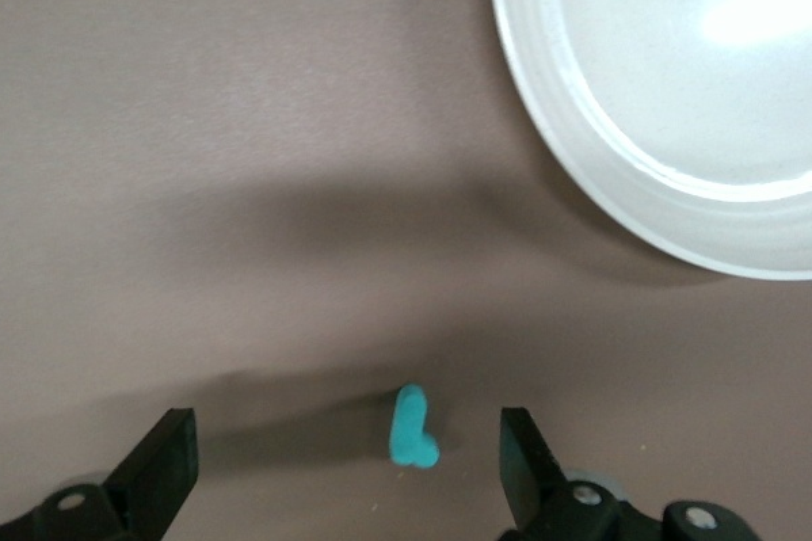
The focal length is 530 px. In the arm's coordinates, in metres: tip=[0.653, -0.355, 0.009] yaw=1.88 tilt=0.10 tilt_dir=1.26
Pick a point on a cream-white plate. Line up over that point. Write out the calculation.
Cream-white plate: pixel (654, 11)
Going straight down, the gripper lands at: (348, 392)
Error right in the image ≈ 0.106 m
Error up in the image ≈ 0.128 m
Image right, in the arm's axes = (cos(yaw), sin(yaw)) = (cos(1.88), sin(1.88)) = (-0.304, 0.953)
Image up, in the arm's axes = (-sin(yaw), cos(yaw)) = (-0.953, -0.304)
Move = error right · image right + error up · image up = 0.106 · (-0.304, 0.953) + 0.128 · (-0.953, -0.304) = (-0.154, 0.062) m
Goal = tip + move = (0.653, -0.355) + (-0.154, 0.062) = (0.499, -0.293) m
Length of the move = √((-0.154)² + 0.062²) = 0.166 m
Lined up before moving (within 0.02 m)? 0.166 ≥ 0.02, so no
